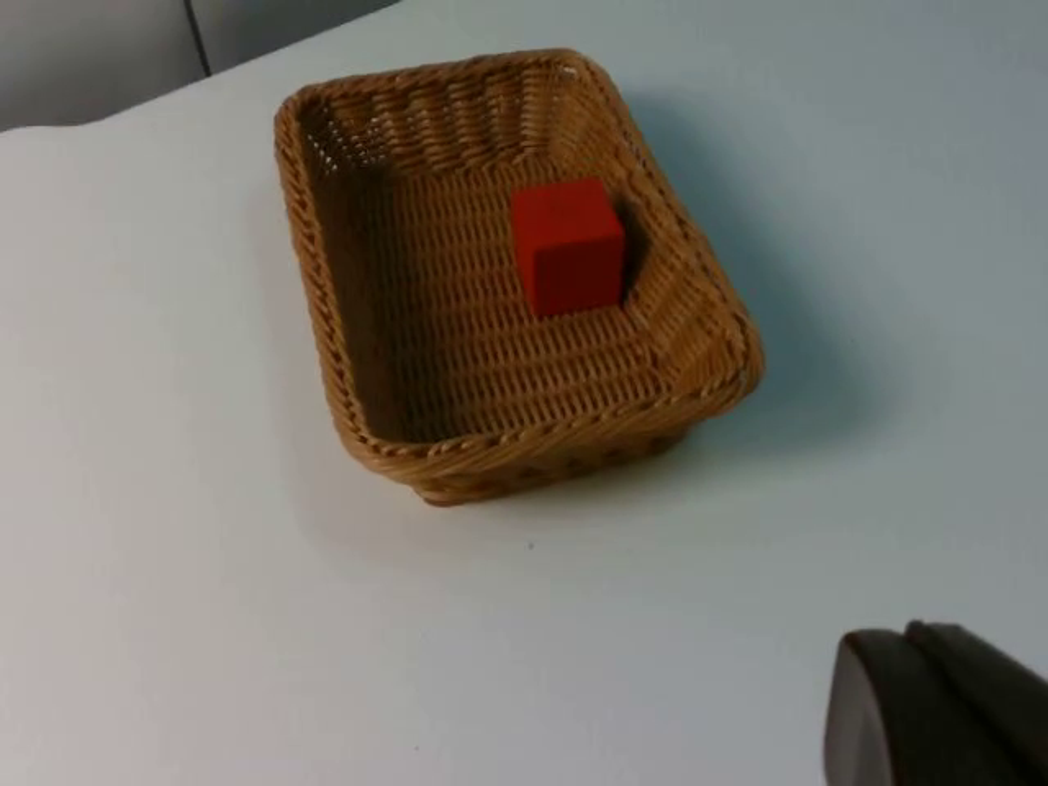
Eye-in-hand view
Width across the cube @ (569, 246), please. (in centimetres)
5.9
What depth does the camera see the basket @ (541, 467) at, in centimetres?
48.4
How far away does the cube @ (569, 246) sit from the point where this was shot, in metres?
0.528
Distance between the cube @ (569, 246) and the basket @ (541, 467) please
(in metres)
0.123
